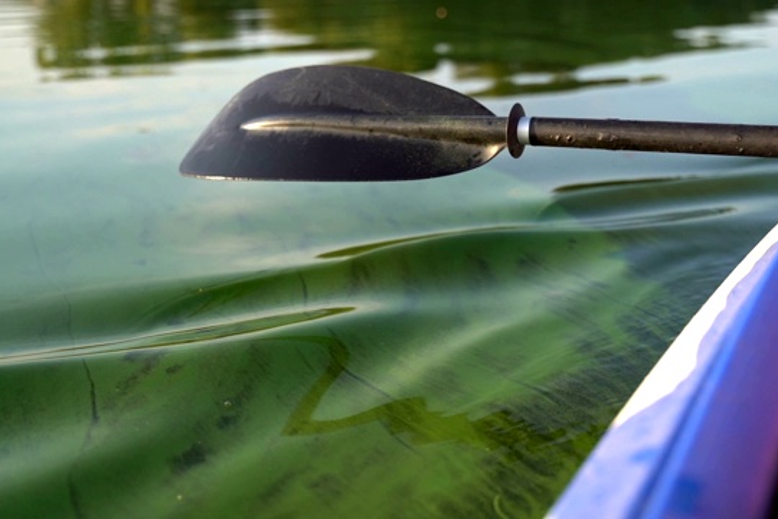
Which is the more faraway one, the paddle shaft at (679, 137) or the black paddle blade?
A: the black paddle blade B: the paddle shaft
A: the black paddle blade

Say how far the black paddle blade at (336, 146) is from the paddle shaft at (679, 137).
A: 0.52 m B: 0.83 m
A: 0.52 m

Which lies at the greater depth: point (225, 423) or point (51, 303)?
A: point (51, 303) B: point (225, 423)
A: point (51, 303)

